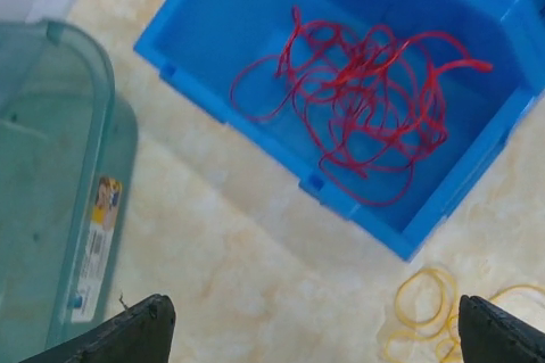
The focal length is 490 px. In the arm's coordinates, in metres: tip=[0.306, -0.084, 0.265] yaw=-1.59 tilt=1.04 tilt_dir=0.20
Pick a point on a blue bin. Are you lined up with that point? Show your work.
Blue bin: pixel (220, 26)
Going straight down, the gripper lands at: (422, 311)
Gap right in the picture ≈ -0.139 m
Gap up in the picture ≈ 0.217 m
Picture right, in the arm's axes = (cos(yaw), sin(yaw)) = (cos(-1.59), sin(-1.59)) = (-0.019, -1.000)
Picture up, in the arm's axes = (-sin(yaw), cos(yaw)) = (1.000, -0.019)
Move = gap right × picture right + gap up × picture up = -0.139 × (-0.019, -1.000) + 0.217 × (1.000, -0.019) = (0.220, 0.135) m
Goal = tip + move = (0.306, -0.084) + (0.220, 0.135) = (0.526, 0.051) m
Distance to move = √(0.220² + 0.135²) = 0.258 m
Lined up (within 0.02 m)? 0.258 ≥ 0.02, so no
